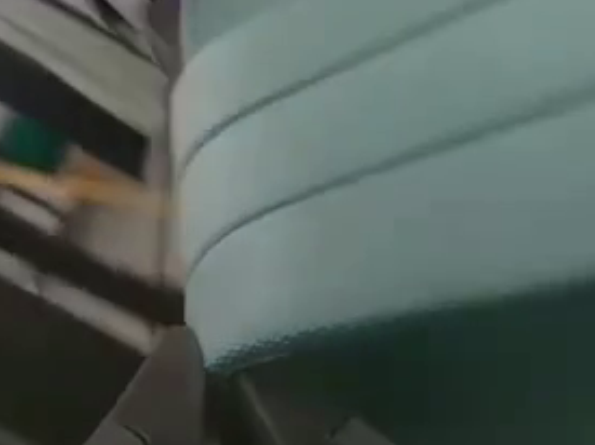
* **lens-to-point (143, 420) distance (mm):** 72
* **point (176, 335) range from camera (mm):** 100
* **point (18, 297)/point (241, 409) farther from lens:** point (18, 297)
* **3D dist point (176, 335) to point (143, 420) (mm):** 29
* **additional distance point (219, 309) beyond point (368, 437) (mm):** 28
